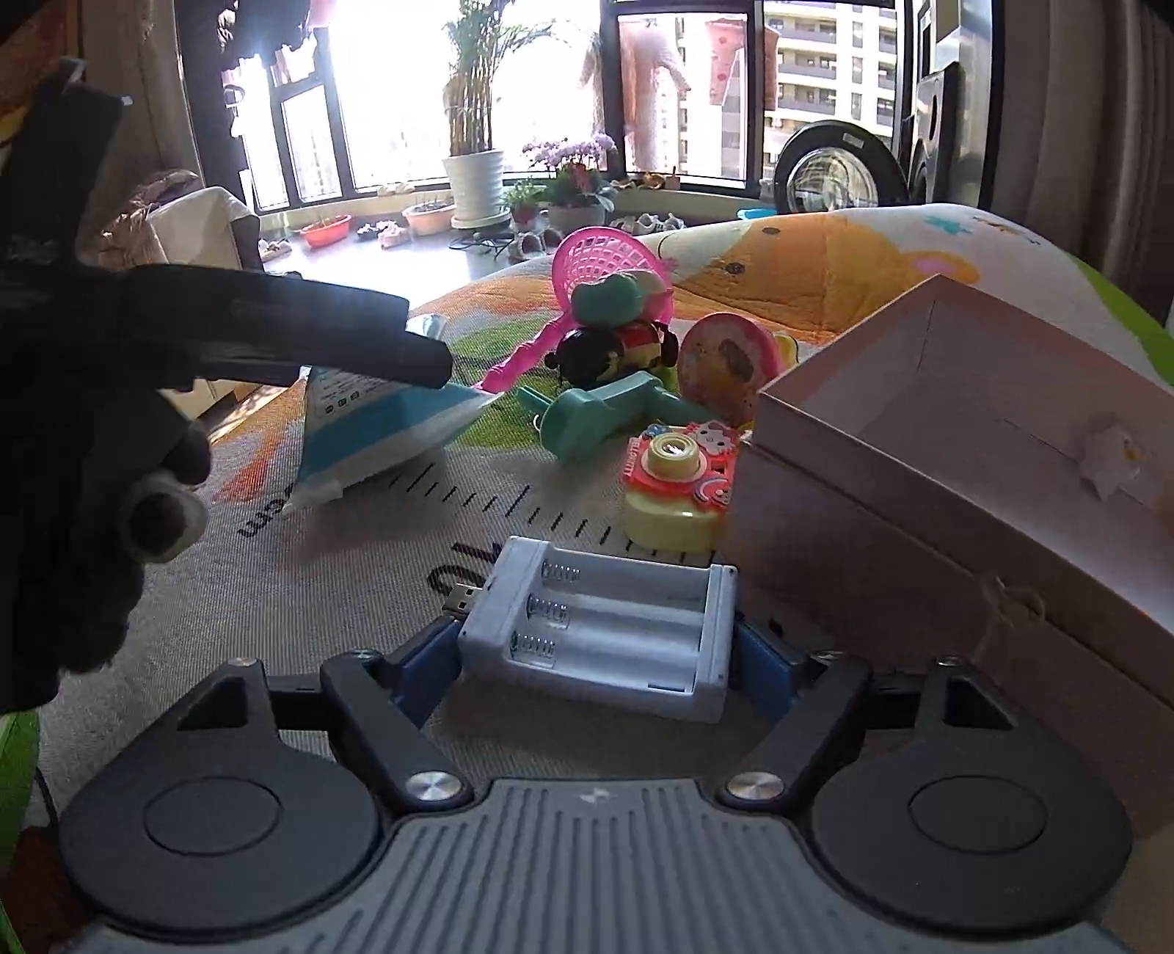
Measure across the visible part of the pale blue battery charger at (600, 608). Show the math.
Actual size ≈ 3.5 cm
Endpoints: (587, 701), (608, 555)
Size in pixels = √((608 − 587)² + (701 − 555)²) = 148 px
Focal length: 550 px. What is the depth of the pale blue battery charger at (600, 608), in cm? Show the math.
Distance = focal length × actual size ÷ size in pixels = 550 × 3.5 ÷ 148 = 13.0 cm
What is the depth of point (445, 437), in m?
0.192
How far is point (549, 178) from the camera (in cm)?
213.2
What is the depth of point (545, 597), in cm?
12.8
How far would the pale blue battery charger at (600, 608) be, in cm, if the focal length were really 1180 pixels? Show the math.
Distance = focal length × actual size ÷ size in pixels = 1180 × 3.5 ÷ 148 = 27.9 cm
